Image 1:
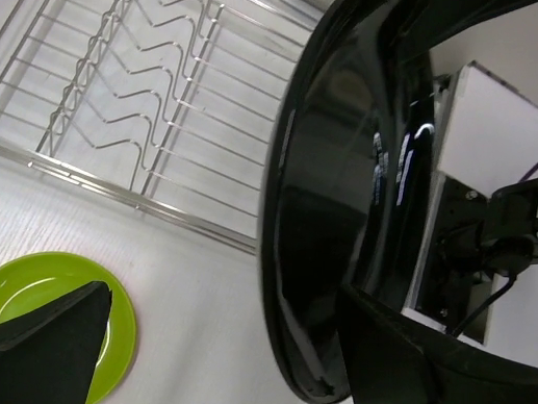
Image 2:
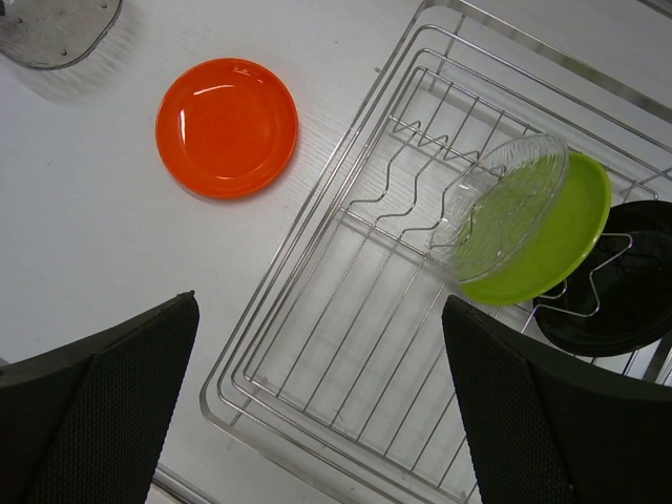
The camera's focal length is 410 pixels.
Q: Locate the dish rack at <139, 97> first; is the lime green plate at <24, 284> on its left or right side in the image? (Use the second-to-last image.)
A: left
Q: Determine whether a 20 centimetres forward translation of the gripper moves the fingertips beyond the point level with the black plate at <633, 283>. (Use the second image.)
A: yes
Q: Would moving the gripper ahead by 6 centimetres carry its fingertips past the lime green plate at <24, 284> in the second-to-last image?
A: no
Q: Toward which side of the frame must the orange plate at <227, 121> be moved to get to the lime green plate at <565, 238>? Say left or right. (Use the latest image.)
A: right
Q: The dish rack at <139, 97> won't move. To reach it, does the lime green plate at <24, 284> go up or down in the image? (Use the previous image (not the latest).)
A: up
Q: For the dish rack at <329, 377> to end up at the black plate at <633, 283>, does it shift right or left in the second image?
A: right
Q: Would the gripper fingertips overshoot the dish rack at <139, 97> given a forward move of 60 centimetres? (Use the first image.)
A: yes
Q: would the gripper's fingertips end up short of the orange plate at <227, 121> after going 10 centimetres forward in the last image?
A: yes
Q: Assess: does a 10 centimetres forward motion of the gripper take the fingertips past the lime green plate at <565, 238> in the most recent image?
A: no
